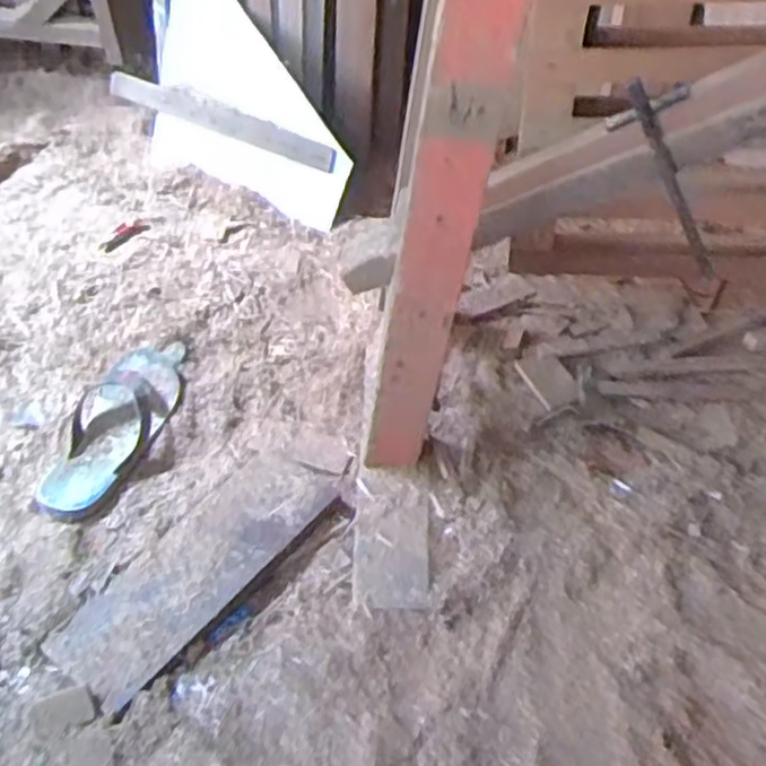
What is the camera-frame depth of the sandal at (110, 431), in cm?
104.4
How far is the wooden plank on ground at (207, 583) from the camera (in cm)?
89.8
